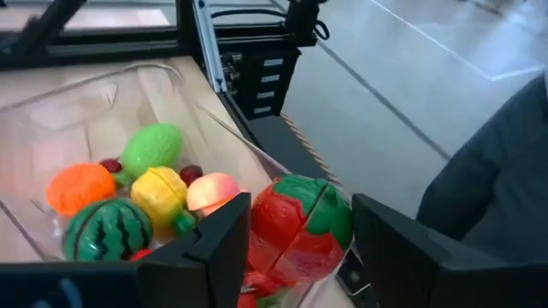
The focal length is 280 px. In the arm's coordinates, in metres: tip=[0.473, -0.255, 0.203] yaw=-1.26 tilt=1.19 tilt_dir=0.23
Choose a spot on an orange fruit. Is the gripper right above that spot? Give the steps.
Orange fruit: pixel (79, 186)
Where the gripper would land: (302, 205)
Error right in the picture: about -0.162 m
Error up in the picture: about 0.092 m
Picture right, in the arm's axes = (cos(yaw), sin(yaw)) = (cos(-1.26), sin(-1.26)) = (0.306, -0.952)
Picture up, in the arm's axes = (-sin(yaw), cos(yaw)) = (0.952, 0.306)
Move = error right * picture right + error up * picture up = -0.162 * (0.306, -0.952) + 0.092 * (0.952, 0.306) = (0.038, 0.182) m
Target = tip + move = (0.473, -0.255) + (0.038, 0.182) = (0.511, -0.073) m
Distance to move = sqrt(0.038^2 + 0.182^2) = 0.186 m
Lined up (within 0.02 m)? 0.186 >= 0.02, so no
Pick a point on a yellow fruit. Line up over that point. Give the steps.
Yellow fruit: pixel (160, 192)
Where the gripper would land: (302, 205)
Error right in the picture: about -0.092 m
Error up in the picture: about 0.095 m
Picture right, in the arm's axes = (cos(yaw), sin(yaw)) = (cos(-1.26), sin(-1.26)) = (0.306, -0.952)
Picture up, in the arm's axes = (-sin(yaw), cos(yaw)) = (0.952, 0.306)
Move = error right * picture right + error up * picture up = -0.092 * (0.306, -0.952) + 0.095 * (0.952, 0.306) = (0.062, 0.117) m
Target = tip + move = (0.473, -0.255) + (0.062, 0.117) = (0.535, -0.138) m
Distance to move = sqrt(0.062^2 + 0.117^2) = 0.132 m
Lined up already (within 0.02 m)? 0.132 >= 0.02, so no
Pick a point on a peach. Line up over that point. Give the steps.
Peach: pixel (212, 190)
Where the gripper would land: (302, 205)
Error right in the picture: about -0.046 m
Error up in the picture: about 0.098 m
Picture right, in the arm's axes = (cos(yaw), sin(yaw)) = (cos(-1.26), sin(-1.26)) = (0.306, -0.952)
Picture up, in the arm's axes = (-sin(yaw), cos(yaw)) = (0.952, 0.306)
Move = error right * picture right + error up * picture up = -0.046 * (0.306, -0.952) + 0.098 * (0.952, 0.306) = (0.079, 0.074) m
Target = tip + move = (0.473, -0.255) + (0.079, 0.074) = (0.552, -0.181) m
Distance to move = sqrt(0.079^2 + 0.074^2) = 0.108 m
Lined up already (within 0.02 m)? 0.108 >= 0.02, so no
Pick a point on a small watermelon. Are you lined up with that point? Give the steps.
Small watermelon: pixel (97, 230)
Where the gripper would land: (302, 205)
Error right in the picture: about -0.122 m
Error up in the picture: about 0.043 m, ignoring height (the point only appears below the landing spot because of the viewpoint)
Picture right, in the arm's axes = (cos(yaw), sin(yaw)) = (cos(-1.26), sin(-1.26)) = (0.306, -0.952)
Picture up, in the arm's axes = (-sin(yaw), cos(yaw)) = (0.952, 0.306)
Move = error right * picture right + error up * picture up = -0.122 * (0.306, -0.952) + 0.043 * (0.952, 0.306) = (0.004, 0.129) m
Target = tip + move = (0.473, -0.255) + (0.004, 0.129) = (0.477, -0.126) m
Distance to move = sqrt(0.004^2 + 0.129^2) = 0.129 m
Lined up (within 0.02 m)? 0.129 >= 0.02, so no
